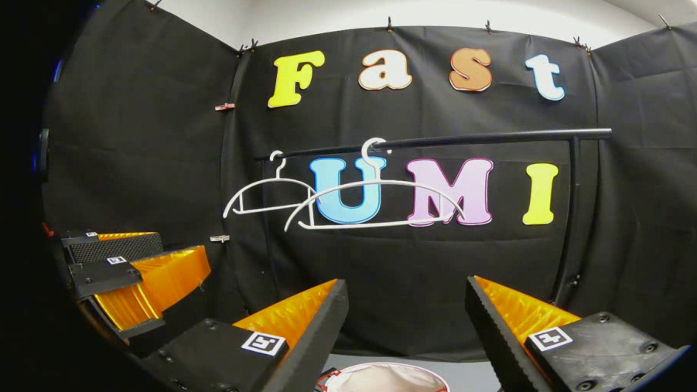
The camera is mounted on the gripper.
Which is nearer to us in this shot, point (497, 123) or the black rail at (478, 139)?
black rail at (478, 139)
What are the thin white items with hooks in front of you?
They are clothes hangers.
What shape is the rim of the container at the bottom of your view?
The rim is round.
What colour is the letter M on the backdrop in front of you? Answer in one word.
Purple
